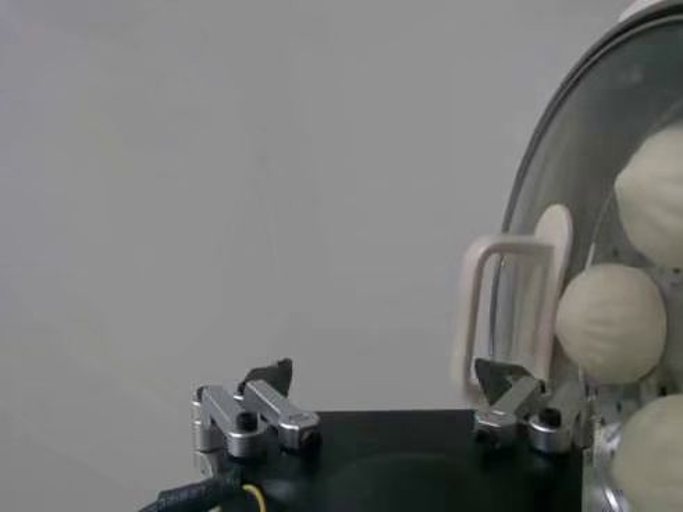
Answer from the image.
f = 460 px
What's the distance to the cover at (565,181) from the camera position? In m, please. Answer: approx. 0.323 m
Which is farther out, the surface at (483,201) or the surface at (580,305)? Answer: the surface at (483,201)
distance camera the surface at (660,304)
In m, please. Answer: approx. 0.267 m
